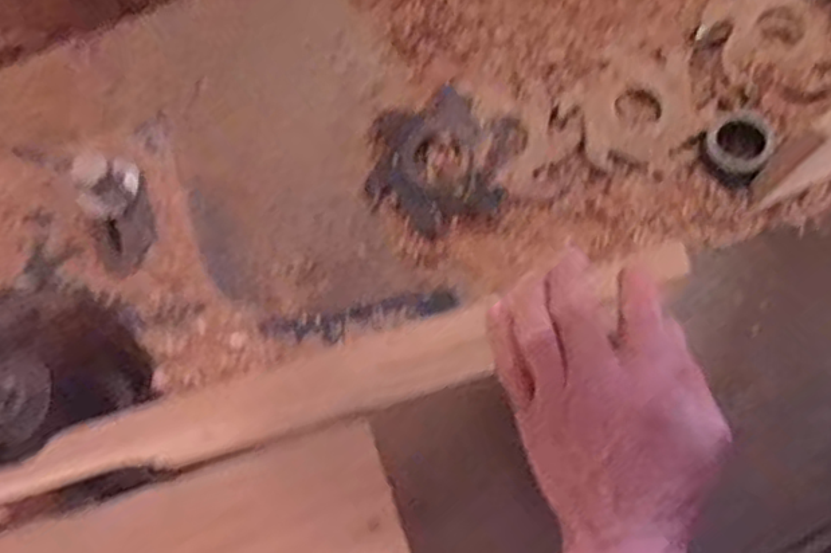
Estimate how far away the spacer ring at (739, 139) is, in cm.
58.2
